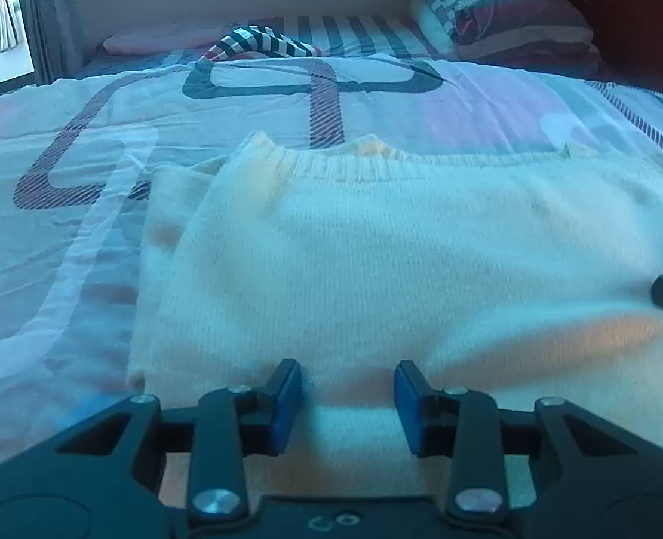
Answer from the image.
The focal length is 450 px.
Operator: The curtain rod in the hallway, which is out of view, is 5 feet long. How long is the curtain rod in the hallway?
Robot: The curtain rod in the hallway is 5 feet long.
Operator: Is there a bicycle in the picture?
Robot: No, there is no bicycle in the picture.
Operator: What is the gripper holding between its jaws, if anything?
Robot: Nothing between its jaws
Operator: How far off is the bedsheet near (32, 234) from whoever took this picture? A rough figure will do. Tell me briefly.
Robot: Roughly 238 millimetres from the viewpoint.
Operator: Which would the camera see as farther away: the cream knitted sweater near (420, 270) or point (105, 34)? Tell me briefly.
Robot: I think point (105, 34).
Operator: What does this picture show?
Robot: A pale knitted garment lies on a bed with patterned covers, with an open two-jawed gripper in front of it.
